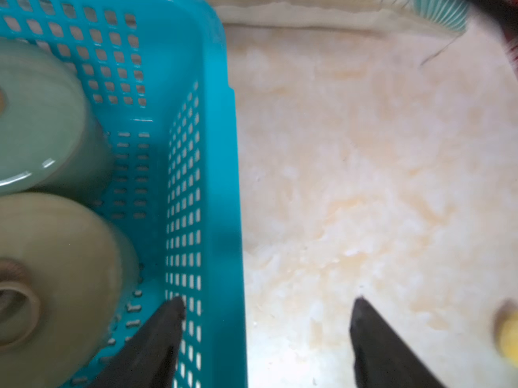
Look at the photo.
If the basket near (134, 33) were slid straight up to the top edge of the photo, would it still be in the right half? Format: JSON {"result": "no"}
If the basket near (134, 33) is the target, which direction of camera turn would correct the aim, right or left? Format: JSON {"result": "left"}
